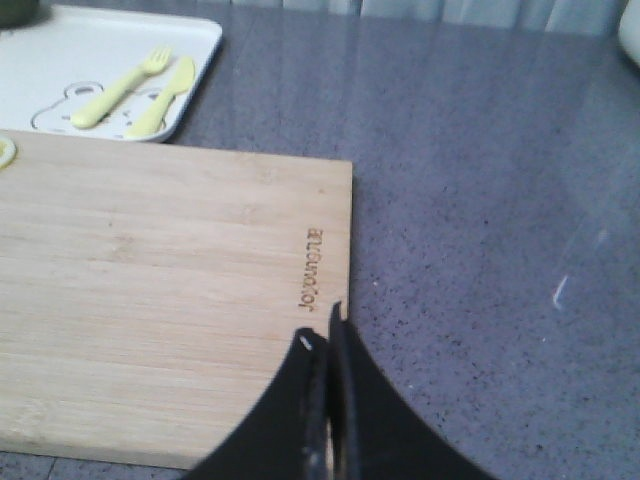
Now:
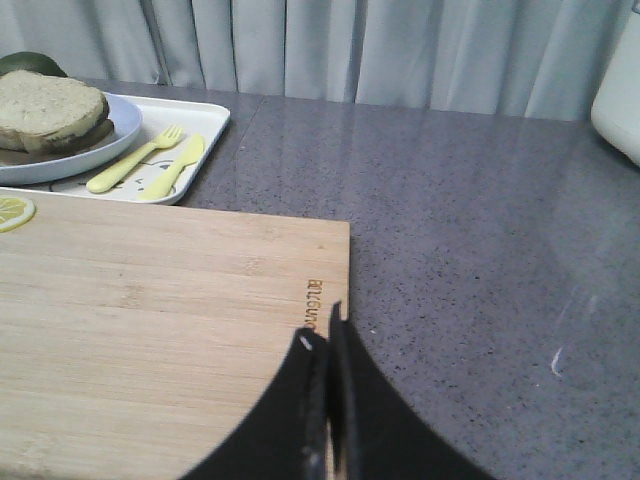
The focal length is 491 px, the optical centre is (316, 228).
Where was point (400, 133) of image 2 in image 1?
[409, 53]
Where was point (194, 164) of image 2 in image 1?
[185, 93]
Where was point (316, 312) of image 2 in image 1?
[316, 265]
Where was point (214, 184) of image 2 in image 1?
[207, 116]
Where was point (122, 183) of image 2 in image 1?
[109, 116]
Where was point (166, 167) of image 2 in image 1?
[155, 97]
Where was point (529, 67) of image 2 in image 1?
out of view
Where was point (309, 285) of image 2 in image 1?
[309, 235]
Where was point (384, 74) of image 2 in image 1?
out of view
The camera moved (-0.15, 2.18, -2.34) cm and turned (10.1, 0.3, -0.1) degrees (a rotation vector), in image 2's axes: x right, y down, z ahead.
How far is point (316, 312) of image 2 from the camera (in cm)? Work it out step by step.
Match in image 1: (316, 265)
Lens distortion: small
Without the rotation = (316, 265) rotated by (-10.1, -0.3, 0.1) degrees = (313, 354)
Parallax in y = 354 − 312 = 42 px
Pixels from centre = 354 − 228 = 126 px
Depth = (focal length × move down − pixels from centre × move ahead) / parallax = (491 × 2.18 − 126 × (-2.34)) / 42 = (1070.38 − (-294.84)) / 42 = 1365.22 / 42 = 32.5 cm
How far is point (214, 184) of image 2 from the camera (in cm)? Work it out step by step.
Match in image 1: (207, 116)
Lens distortion: small
Without the rotation = (207, 116) rotated by (-10.1, -0.3, 0.1) degrees = (207, 204)
Parallax in y = 204 − 184 = 20 px
Pixels from centre = 204 − 228 = -24 px
Depth = (focal length × move down − pixels from centre × move ahead) / parallax = (491 × 2.18 − (-24) × (-2.34)) / 20 = (1070.38 − 56.16) / 20 = 1014.22 / 20 = 50.7 cm
